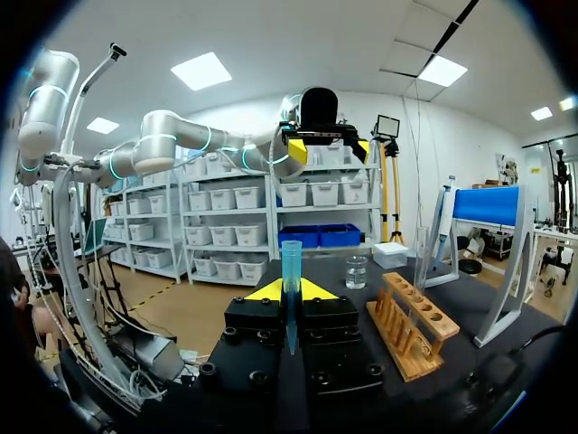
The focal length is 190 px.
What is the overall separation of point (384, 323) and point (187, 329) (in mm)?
1621

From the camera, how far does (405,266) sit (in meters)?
0.592

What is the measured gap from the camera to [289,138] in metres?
0.283

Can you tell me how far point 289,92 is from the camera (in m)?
2.404

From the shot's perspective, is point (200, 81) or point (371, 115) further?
point (371, 115)

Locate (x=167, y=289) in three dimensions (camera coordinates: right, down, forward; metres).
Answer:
(-1.590, 0.996, 1.886)

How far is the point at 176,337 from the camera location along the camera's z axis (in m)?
1.056

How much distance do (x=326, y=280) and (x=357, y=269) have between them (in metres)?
0.127

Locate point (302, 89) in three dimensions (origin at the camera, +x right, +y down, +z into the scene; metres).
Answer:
(0.133, -1.742, 2.346)

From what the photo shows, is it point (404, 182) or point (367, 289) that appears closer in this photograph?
point (367, 289)

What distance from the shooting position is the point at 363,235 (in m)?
1.961

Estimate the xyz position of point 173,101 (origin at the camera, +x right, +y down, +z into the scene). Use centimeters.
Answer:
(-182.8, -168.1, 214.7)

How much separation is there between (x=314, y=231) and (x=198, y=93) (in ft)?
8.259

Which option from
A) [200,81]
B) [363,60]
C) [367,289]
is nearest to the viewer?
[367,289]

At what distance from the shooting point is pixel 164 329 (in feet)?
3.676

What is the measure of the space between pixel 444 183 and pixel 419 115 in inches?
44.41

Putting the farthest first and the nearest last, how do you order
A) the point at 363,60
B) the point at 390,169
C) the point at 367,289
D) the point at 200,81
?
1. the point at 390,169
2. the point at 200,81
3. the point at 363,60
4. the point at 367,289

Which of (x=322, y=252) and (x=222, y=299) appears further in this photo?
(x=322, y=252)

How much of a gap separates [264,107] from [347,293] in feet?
8.925

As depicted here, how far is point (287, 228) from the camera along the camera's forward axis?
2.390 metres

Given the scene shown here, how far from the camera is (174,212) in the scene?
2.281 m

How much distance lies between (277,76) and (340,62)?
2.700ft

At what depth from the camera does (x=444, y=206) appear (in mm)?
341
